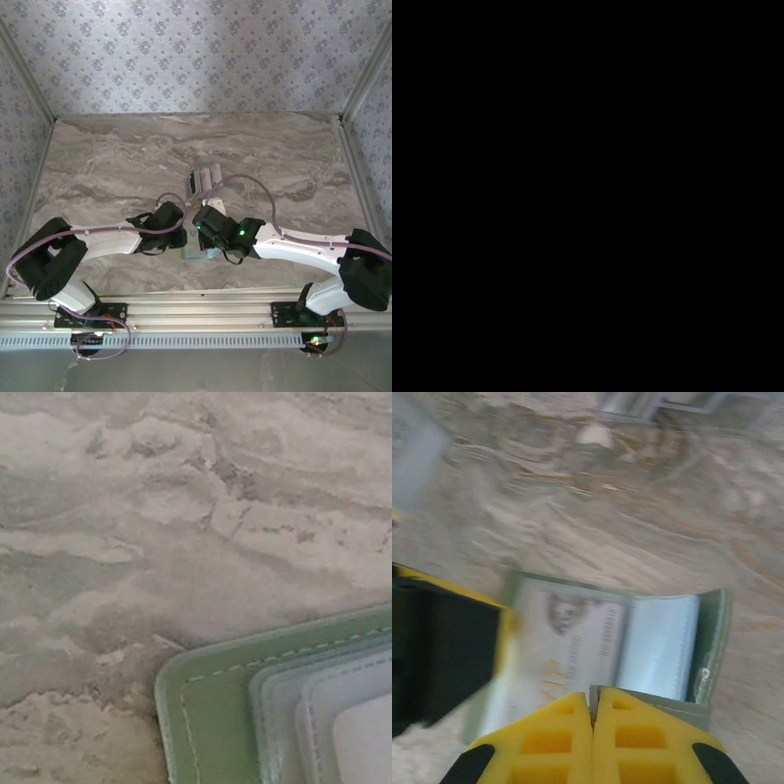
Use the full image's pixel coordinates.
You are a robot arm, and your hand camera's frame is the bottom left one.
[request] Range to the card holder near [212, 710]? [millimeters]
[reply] 92 millimeters.
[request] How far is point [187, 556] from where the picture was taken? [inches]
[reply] Estimated at 4 inches.
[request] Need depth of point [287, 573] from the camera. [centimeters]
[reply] It's roughly 10 centimeters from the lens.
